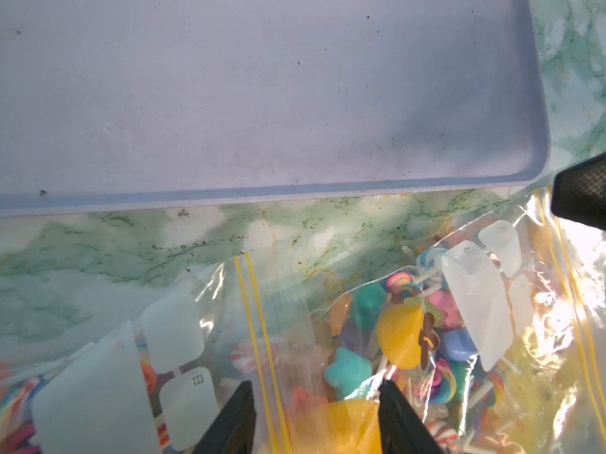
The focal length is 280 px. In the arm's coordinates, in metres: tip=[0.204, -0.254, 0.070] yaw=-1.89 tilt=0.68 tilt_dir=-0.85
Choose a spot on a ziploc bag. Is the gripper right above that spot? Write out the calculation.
Ziploc bag: pixel (84, 428)
Where the gripper would land: (281, 361)
Gap right in the picture: about -0.073 m
Gap up in the picture: about -0.012 m
Picture right, in the arm's axes = (cos(yaw), sin(yaw)) = (cos(-1.89), sin(-1.89)) = (-0.314, -0.949)
Picture up, in the arm's axes = (-sin(yaw), cos(yaw)) = (0.949, -0.314)
Move = gap right * picture right + gap up * picture up = -0.073 * (-0.314, -0.949) + (-0.012) * (0.949, -0.314) = (0.012, 0.073) m
Goal = tip + move = (0.204, -0.254) + (0.012, 0.073) = (0.216, -0.181) m
Distance to move = sqrt(0.012^2 + 0.073^2) = 0.074 m
Lined up (within 0.02 m)? 0.074 >= 0.02, so no
